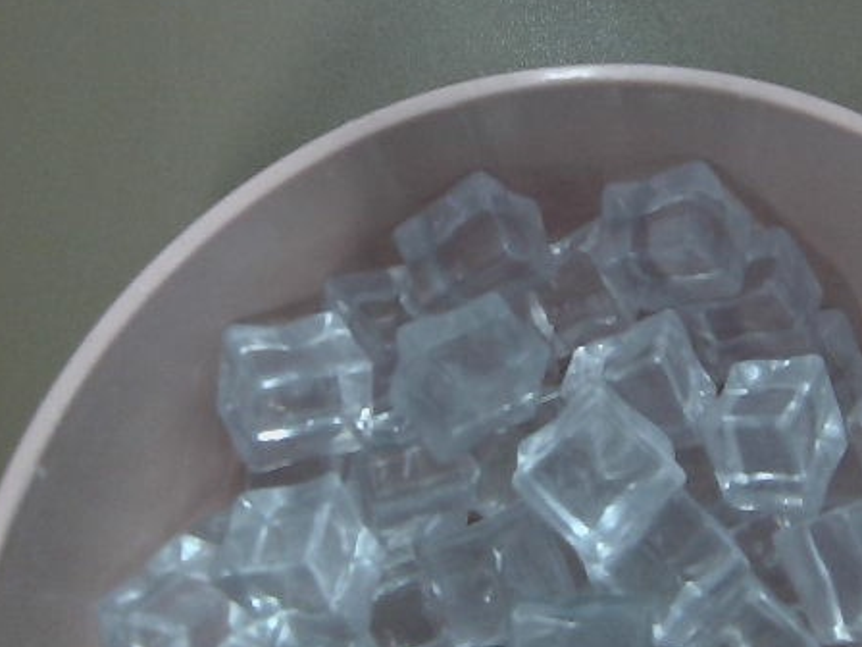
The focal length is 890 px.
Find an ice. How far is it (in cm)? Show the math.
Pixel: (458, 374)
Edge pixels: (393, 408), (538, 335)
Size in pixels = √((538 − 393)² + (408 − 335)²) = 162 px
True size ≈ 3.2 cm
Depth = focal length × true size ÷ size in pixels = 890 × 3.2 ÷ 162 = 17.6 cm
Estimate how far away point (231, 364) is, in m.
0.17
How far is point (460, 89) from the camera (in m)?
0.15
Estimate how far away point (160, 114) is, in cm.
24.3
